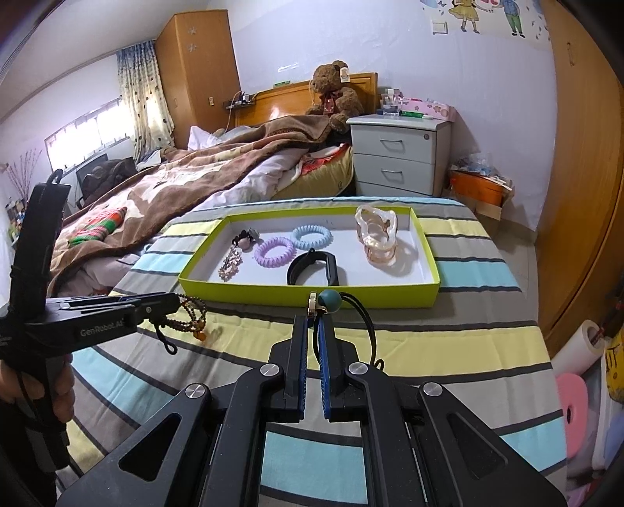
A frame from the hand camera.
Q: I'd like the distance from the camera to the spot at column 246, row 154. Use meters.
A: 1.016 m
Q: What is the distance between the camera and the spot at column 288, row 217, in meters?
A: 0.347 m
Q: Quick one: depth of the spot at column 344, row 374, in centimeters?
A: 7.5 cm
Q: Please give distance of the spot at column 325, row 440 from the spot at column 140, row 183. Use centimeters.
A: 144.4 cm
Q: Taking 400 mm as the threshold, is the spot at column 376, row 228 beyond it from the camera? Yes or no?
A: no
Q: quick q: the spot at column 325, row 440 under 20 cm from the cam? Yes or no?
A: yes
